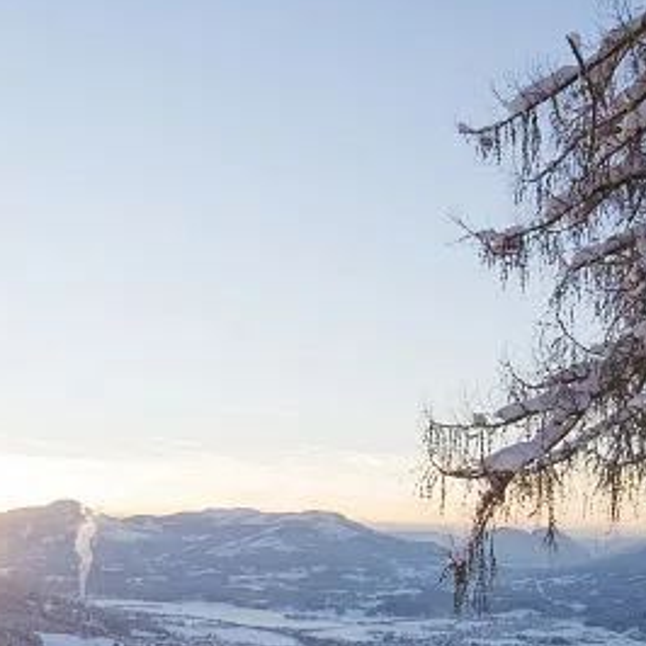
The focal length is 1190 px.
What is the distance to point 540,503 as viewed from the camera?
11183 mm

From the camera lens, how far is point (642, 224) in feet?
35.7

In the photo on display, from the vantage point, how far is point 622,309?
1107 centimetres

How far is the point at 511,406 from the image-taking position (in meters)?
11.2

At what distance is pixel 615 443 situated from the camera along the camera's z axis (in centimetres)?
1100

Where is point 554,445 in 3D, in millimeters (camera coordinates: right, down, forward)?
(2197, 1168, 11178)

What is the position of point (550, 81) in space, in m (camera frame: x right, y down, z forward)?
(2.19, -2.29, 11.72)

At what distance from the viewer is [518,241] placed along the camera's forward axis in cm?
1176

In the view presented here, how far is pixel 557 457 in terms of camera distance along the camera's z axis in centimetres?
1117

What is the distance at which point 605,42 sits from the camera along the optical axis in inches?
465

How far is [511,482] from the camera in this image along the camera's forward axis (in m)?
11.2
